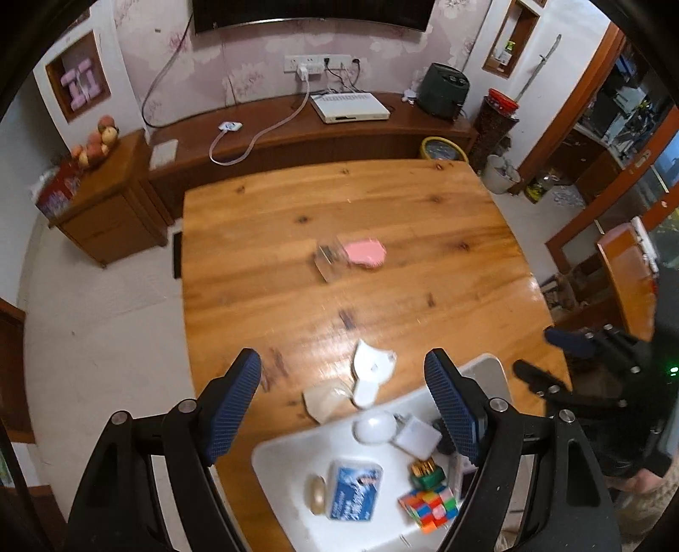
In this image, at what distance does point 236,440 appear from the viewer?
274mm

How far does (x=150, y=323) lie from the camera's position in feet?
2.969

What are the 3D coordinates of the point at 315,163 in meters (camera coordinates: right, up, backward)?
(-0.115, 0.556, -1.113)

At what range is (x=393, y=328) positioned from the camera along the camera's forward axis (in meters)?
0.363

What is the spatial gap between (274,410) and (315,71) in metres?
1.356

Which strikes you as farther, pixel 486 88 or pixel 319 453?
pixel 486 88

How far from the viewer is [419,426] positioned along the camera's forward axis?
285 millimetres

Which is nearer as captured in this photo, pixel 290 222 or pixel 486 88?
pixel 290 222

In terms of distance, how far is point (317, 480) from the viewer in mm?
232

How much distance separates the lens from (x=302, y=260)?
38.7cm

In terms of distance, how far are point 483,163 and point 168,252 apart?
1.924 meters

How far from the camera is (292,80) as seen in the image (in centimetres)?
98.6

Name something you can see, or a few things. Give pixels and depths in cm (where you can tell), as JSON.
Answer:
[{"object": "white round case", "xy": [374, 427], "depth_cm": 28.5}, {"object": "colour cube", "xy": [431, 508]}, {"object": "gold compact", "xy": [316, 495], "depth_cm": 22.0}, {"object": "green gold-capped bottle", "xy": [427, 474], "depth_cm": 25.6}, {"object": "white charger", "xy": [418, 437], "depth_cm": 28.0}, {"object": "clear glass", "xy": [331, 263]}]

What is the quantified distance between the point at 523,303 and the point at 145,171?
131.9 centimetres

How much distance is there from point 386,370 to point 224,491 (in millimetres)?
283

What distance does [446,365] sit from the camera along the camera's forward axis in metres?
0.096

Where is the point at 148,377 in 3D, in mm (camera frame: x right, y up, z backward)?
(-795, -385, -815)

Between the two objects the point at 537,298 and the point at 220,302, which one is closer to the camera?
the point at 220,302
